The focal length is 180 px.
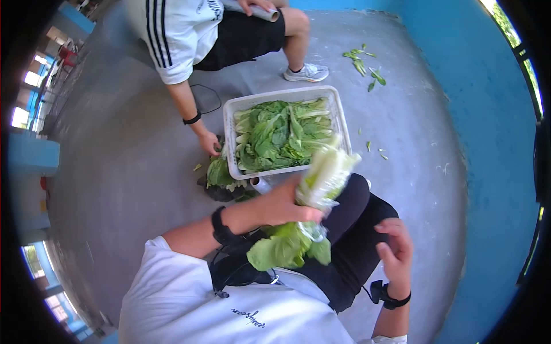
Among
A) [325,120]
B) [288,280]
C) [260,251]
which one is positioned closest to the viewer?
[260,251]

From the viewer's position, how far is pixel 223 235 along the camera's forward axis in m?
0.282

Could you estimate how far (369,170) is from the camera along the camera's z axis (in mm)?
993

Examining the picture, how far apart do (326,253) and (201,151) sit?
979 millimetres

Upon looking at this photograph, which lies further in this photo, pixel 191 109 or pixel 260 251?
pixel 191 109

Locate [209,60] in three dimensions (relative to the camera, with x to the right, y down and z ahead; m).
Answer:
(-0.267, -0.401, 0.571)

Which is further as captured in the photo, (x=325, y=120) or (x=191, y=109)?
(x=325, y=120)

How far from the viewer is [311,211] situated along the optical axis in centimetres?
24.1

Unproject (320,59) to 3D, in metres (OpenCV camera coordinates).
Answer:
(0.298, -0.734, 1.074)

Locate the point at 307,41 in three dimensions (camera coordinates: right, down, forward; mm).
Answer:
(133, -549, 650)

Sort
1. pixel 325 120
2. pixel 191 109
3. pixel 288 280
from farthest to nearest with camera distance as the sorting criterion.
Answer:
pixel 325 120 → pixel 191 109 → pixel 288 280

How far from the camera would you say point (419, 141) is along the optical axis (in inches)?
40.69

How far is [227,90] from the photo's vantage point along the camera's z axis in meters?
0.903

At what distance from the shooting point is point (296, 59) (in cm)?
80.4

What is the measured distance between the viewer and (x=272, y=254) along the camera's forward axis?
29.1 centimetres

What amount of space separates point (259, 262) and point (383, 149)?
42.36 inches

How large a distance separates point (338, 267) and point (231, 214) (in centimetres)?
37.0

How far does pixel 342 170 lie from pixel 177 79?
51.0cm

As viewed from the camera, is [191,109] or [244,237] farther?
[191,109]

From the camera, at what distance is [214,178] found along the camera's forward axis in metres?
0.758

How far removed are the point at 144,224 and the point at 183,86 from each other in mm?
1176

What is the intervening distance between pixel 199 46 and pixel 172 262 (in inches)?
25.77

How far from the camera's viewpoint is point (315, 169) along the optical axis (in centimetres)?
22.6
